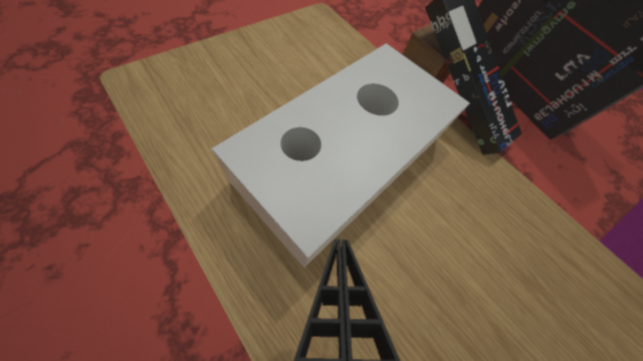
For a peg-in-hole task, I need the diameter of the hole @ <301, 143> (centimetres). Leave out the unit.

3.3

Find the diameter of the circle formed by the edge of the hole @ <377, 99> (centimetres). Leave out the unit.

4.0

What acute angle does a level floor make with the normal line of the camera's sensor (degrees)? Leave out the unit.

63

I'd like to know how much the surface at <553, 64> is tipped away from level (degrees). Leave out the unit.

90

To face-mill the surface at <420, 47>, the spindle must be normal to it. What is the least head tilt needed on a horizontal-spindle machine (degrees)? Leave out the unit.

1

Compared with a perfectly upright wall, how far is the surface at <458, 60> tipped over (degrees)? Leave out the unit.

1

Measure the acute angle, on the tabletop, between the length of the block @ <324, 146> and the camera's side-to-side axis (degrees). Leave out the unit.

44

